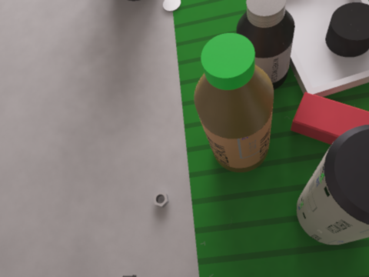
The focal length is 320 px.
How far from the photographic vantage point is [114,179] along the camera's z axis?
1.079 feet

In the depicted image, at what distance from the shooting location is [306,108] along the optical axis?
28.9cm

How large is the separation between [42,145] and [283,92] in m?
0.27

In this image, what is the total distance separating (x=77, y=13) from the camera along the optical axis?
0.43 meters

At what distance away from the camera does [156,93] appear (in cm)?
35.6

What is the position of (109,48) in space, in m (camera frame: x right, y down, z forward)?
(-0.092, -0.111, 0.395)

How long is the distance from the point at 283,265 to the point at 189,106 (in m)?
0.18

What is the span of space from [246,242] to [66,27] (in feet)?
1.14

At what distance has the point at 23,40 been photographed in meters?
0.43

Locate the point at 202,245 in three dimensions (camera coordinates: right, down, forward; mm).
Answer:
(16, 96, 287)

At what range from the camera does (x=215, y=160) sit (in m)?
0.31

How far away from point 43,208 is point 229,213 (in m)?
0.19

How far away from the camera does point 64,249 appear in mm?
313

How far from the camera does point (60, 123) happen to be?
0.37m

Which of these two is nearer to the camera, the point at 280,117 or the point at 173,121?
the point at 280,117

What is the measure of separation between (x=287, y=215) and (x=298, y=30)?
19.8 centimetres

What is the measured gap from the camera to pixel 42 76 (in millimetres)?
400

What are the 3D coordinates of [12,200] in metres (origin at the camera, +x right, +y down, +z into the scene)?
(-0.184, 0.066, 0.345)

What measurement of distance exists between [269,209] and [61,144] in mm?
232
